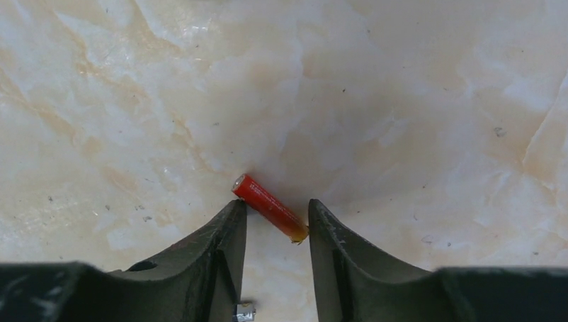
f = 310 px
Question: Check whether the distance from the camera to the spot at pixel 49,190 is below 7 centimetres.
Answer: no

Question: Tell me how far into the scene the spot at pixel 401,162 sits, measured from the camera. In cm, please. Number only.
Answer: 14.6

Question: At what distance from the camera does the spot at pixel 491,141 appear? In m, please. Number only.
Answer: 0.144

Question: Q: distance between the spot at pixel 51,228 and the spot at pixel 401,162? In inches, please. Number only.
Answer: 6.9

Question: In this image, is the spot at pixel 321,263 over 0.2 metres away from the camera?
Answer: no

